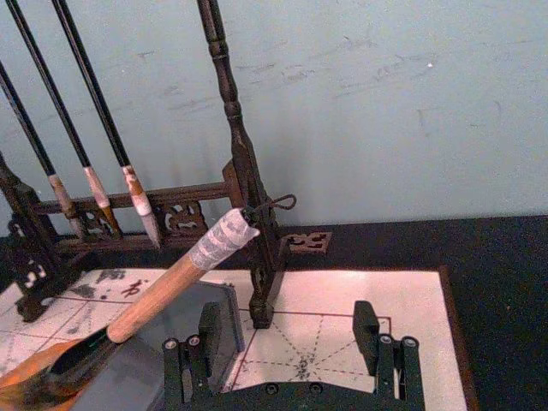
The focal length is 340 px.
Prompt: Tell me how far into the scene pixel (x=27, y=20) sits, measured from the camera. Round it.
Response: about 0.38 metres

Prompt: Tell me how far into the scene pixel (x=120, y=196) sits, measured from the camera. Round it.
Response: about 0.30 metres

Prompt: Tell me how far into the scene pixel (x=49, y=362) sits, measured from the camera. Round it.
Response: about 0.26 metres

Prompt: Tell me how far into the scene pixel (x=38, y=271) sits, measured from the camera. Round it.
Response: about 0.36 metres

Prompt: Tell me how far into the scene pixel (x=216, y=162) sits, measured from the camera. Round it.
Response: about 0.40 metres

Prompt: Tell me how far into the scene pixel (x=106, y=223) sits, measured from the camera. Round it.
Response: about 0.33 metres

